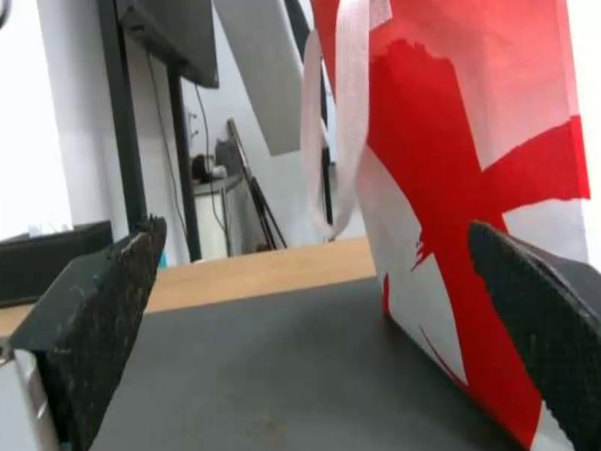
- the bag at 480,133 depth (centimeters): 21.3
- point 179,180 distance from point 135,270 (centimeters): 140.6
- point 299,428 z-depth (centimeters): 29.9
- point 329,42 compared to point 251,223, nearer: point 329,42
